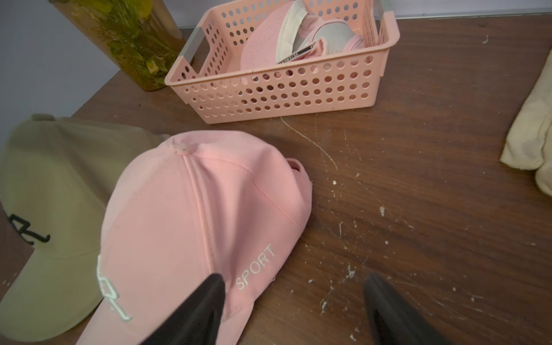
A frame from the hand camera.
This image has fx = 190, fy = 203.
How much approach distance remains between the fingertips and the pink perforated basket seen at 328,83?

Roughly 19.8cm ahead of the tips.

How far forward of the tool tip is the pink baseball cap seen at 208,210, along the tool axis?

5.6cm more.

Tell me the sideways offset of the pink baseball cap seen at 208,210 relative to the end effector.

5.9cm left, roughly.

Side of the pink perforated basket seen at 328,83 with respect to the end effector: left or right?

My answer: right.

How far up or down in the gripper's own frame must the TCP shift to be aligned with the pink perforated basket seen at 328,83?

Go 7.4cm up.

